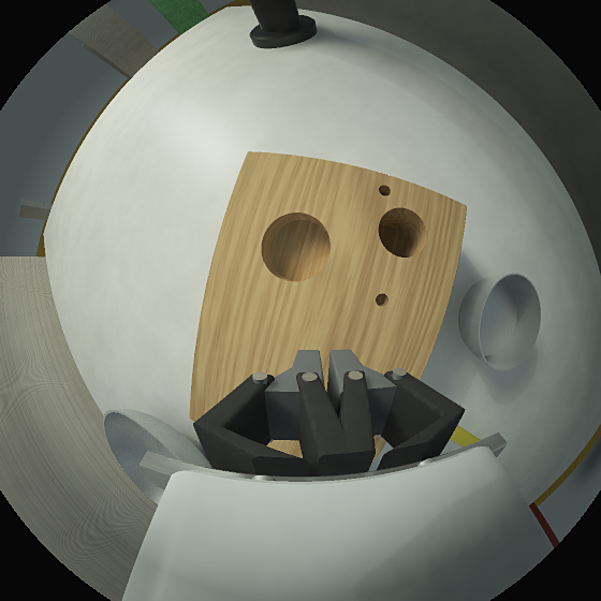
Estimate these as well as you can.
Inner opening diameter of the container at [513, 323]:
7 cm
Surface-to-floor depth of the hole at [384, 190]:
1 cm
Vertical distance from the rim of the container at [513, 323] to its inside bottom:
3 cm
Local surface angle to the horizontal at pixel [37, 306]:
90 degrees
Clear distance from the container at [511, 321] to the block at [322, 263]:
3 cm
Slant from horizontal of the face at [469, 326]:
86 degrees
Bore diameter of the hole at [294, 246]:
4 cm
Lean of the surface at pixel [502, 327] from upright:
90 degrees
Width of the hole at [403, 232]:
3 cm
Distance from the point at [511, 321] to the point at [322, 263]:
17 cm
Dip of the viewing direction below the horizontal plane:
78 degrees
